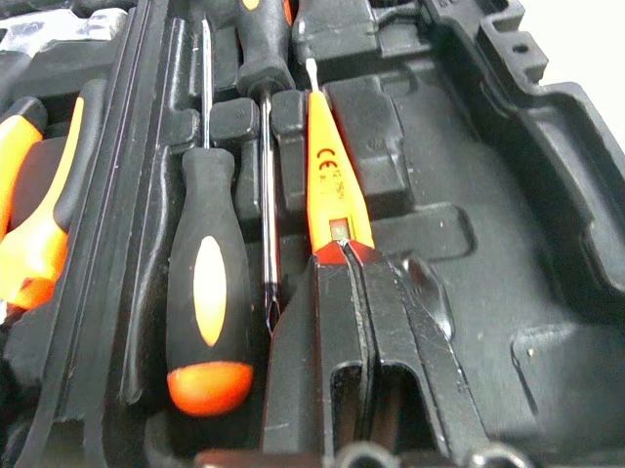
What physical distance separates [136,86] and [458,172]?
127 millimetres

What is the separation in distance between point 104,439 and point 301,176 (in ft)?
0.29

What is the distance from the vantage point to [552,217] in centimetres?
11.7

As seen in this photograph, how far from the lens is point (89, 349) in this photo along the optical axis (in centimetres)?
9.2

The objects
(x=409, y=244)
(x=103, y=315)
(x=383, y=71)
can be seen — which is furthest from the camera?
(x=383, y=71)

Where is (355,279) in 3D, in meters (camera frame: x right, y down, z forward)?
(0.008, 0.008, 0.071)

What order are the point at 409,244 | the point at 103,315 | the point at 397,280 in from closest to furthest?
1. the point at 397,280
2. the point at 103,315
3. the point at 409,244

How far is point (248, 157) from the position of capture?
0.451 ft

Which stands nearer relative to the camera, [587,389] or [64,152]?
[587,389]

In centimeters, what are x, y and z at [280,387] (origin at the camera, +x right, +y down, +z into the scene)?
(-0.5, 2.3, 5.7)

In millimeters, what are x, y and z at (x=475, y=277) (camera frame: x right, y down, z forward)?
(50, 13, 119)

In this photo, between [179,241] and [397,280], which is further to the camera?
[179,241]

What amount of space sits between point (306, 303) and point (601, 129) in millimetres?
104

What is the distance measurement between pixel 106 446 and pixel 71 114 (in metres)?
0.15

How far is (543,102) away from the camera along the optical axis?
12.1 cm

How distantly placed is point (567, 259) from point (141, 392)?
0.12m

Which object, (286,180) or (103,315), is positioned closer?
(103,315)

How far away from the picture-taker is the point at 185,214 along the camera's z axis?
4.78 inches

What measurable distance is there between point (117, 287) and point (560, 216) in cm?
12.8

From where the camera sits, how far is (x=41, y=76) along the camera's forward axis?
171 millimetres

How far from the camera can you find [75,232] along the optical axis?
112mm

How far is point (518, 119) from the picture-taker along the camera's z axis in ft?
0.41

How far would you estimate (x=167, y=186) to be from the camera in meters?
0.13
